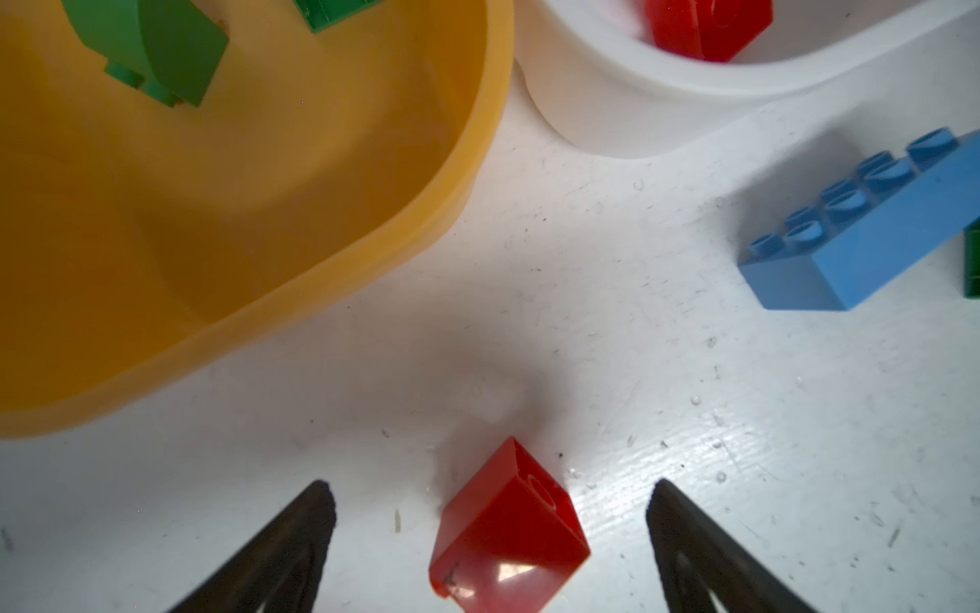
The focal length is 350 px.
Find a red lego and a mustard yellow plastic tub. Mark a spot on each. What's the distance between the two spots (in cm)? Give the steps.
Red lego: at (699, 28), depth: about 11.6 cm
Mustard yellow plastic tub: at (189, 226), depth: about 13.5 cm
Offset in the image plane: about 19.8 cm
Depth offset = 13.5 - 11.6 = 1.9 cm
Straight-line distance = sqrt(offset in the image plane^2 + depth offset^2) = sqrt(19.8^2 + 1.9^2) = 19.9 cm
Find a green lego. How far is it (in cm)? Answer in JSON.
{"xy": [161, 45], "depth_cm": 11.5}
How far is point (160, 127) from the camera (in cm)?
13.6
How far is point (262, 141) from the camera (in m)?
0.135
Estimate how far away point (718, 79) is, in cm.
6.8
